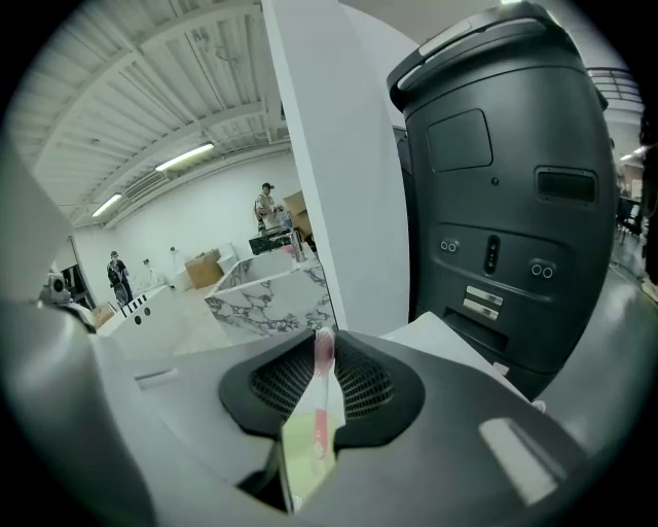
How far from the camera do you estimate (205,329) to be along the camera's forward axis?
169.3 centimetres

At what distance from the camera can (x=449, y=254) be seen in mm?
357

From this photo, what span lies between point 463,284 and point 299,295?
1.724 feet

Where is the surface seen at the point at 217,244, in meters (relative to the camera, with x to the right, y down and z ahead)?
(-2.849, -0.374, 3.528)

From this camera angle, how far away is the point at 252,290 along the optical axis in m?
0.52

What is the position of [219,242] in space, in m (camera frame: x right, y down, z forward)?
(-2.783, -0.425, 3.528)

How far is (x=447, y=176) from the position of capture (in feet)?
0.97

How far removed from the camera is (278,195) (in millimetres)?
3606

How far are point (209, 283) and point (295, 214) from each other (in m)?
3.00

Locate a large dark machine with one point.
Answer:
(494, 185)

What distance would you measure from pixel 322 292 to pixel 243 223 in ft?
12.42

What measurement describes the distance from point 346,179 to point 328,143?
0.09 meters

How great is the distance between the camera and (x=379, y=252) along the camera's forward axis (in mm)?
408

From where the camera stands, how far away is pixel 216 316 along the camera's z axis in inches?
19.99

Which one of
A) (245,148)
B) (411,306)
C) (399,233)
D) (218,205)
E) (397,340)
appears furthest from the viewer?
(218,205)

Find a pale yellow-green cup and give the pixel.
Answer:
(300,463)

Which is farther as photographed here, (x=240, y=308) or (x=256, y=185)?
(x=256, y=185)

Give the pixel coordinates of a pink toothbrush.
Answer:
(321, 412)

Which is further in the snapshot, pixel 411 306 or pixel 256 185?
pixel 256 185

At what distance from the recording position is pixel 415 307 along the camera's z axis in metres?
0.54
